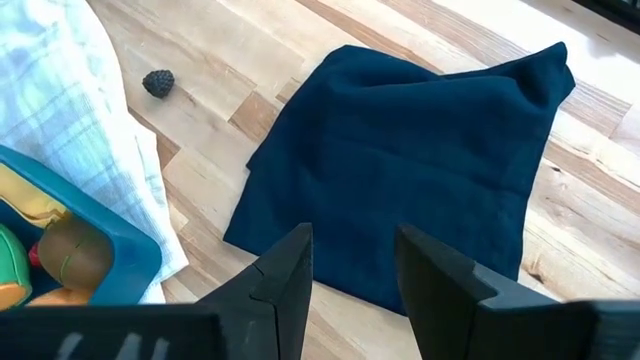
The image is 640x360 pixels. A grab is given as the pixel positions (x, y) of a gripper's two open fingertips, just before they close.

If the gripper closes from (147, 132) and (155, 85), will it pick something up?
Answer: No

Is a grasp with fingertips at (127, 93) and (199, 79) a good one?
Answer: No

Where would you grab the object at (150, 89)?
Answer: [[162, 104], [163, 68]]

